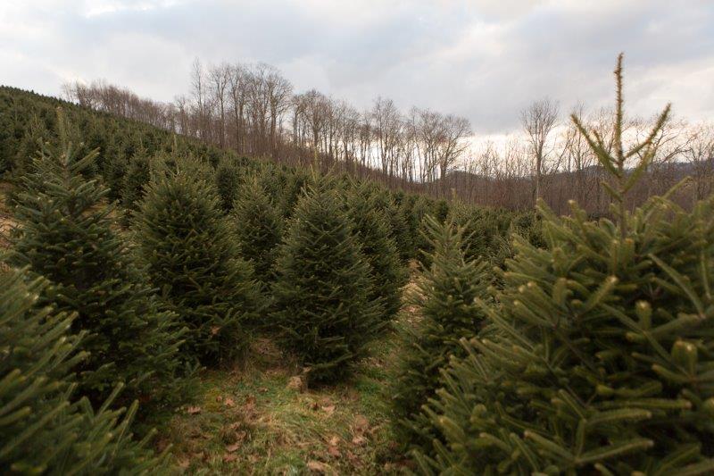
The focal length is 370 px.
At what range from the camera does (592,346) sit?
6.08 feet

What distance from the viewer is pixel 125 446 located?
2354 mm

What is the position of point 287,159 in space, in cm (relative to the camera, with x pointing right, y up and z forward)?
(-979, 1112, 5266)

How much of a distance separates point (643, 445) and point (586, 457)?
212mm

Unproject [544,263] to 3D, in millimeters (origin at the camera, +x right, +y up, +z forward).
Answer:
(1071, -148, 2121)

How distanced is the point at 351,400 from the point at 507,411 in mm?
4102

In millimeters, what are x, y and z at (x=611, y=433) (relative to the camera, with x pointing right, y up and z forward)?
(1082, -830, 1580)

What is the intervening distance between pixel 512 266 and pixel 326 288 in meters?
3.95

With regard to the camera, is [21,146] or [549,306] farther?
[21,146]

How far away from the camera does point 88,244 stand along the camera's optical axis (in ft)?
11.1

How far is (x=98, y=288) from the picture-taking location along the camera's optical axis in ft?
10.7

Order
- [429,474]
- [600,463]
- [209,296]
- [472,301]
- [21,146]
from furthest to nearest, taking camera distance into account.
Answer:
[21,146] > [209,296] > [472,301] > [429,474] > [600,463]

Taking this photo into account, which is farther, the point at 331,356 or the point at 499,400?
the point at 331,356

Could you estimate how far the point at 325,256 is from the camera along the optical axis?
5.98 meters

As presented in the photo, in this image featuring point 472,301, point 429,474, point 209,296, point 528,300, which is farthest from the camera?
point 209,296

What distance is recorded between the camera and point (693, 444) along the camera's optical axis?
1.45 m

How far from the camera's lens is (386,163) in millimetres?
61719

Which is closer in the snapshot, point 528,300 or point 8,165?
point 528,300

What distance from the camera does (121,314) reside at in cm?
330

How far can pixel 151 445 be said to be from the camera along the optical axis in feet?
12.3

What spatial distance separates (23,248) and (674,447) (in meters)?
4.77

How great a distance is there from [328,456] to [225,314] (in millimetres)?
2556

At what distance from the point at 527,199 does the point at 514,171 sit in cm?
676
